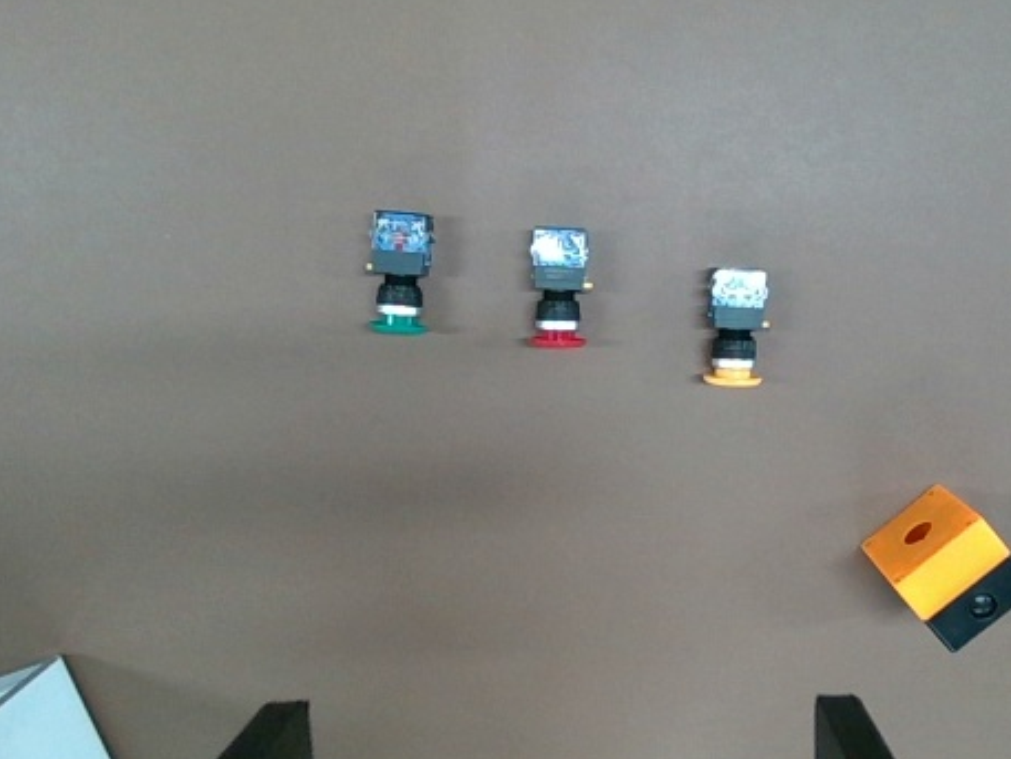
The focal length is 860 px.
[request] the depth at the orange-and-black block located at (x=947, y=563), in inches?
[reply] 21.5 in
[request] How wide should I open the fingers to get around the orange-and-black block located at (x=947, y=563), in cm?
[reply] 9.1 cm
